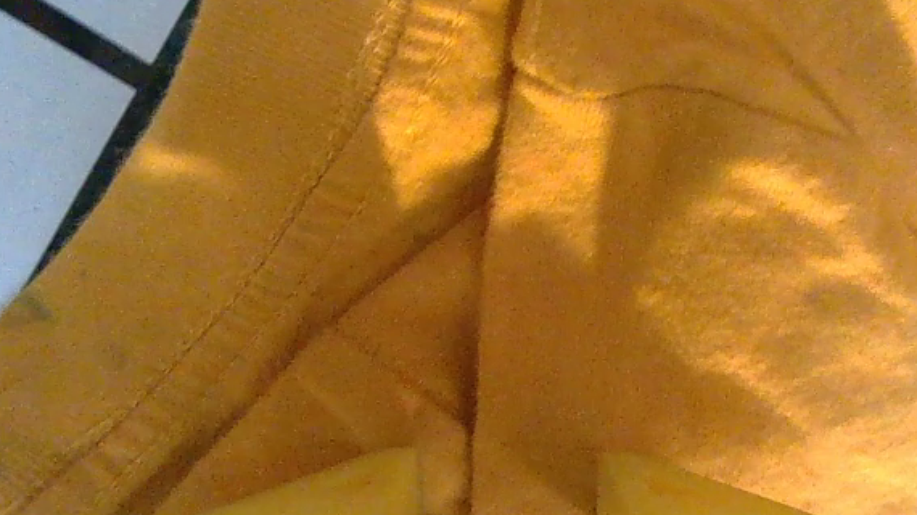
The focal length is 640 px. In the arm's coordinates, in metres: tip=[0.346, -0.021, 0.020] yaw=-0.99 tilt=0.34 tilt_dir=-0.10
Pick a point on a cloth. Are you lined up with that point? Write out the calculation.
Cloth: pixel (544, 164)
Spot straight below the gripper: (510, 481)
Error right in the picture ≈ 0.005 m
Error up in the picture ≈ 0.047 m
Picture right, in the arm's axes = (cos(yaw), sin(yaw)) = (cos(-0.99), sin(-0.99)) = (0.549, -0.836)
Picture up, in the arm's axes = (-sin(yaw), cos(yaw)) = (0.836, 0.549)
Move = error right * picture right + error up * picture up = 0.005 * (0.549, -0.836) + 0.047 * (0.836, 0.549) = (0.042, 0.022) m
Target = tip + move = (0.346, -0.021) + (0.042, 0.022) = (0.388, 0.001) m
Length of the move = sqrt(0.042^2 + 0.022^2) = 0.047 m
Lined up (within 0.02 m)? 0.047 >= 0.02, so no
